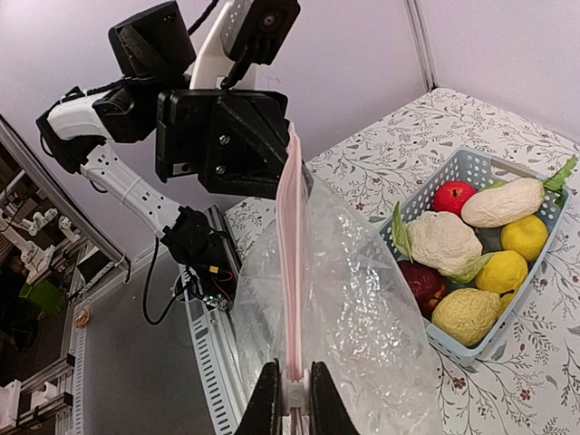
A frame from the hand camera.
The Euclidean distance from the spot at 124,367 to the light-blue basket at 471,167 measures 75.8 cm.
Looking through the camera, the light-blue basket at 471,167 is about 45.7 cm away.
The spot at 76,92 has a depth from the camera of 38.1 cm.
